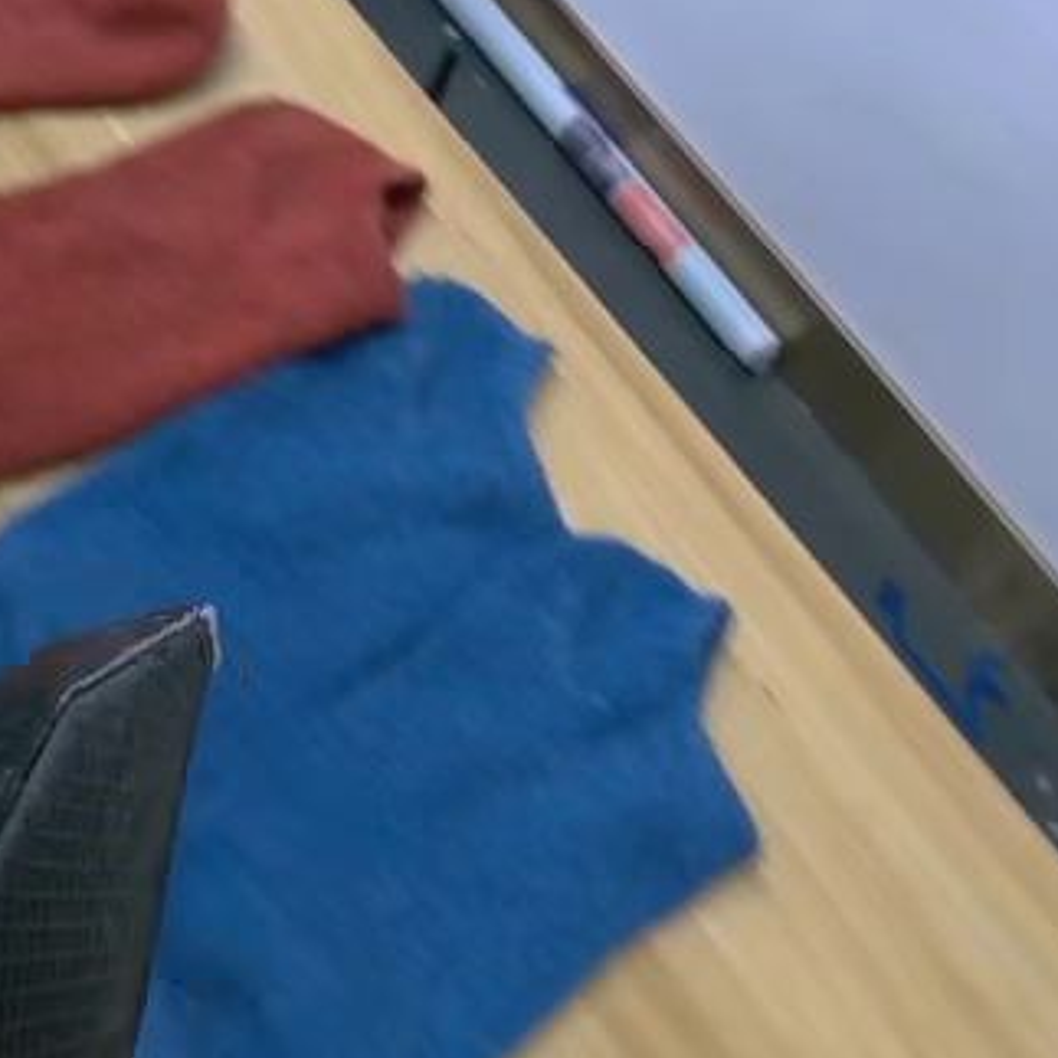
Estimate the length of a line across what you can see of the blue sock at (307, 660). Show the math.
Physical span ≈ 17.3 cm
Opposite edges: (151, 433), (548, 1010)
Span in pixels = √((548 - 151)² + (1010 - 433)²) = 700 px
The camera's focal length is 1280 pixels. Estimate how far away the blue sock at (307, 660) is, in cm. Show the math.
Depth = focal length · physical span / span in pixels = 1280 · 17.3 / 700 = 31.6 cm
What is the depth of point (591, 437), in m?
0.39
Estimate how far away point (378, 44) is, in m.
0.45
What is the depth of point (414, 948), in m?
0.28
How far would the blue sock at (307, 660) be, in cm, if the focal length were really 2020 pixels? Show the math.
Depth = focal length · physical span / span in pixels = 2020 · 17.3 / 700 = 49.9 cm
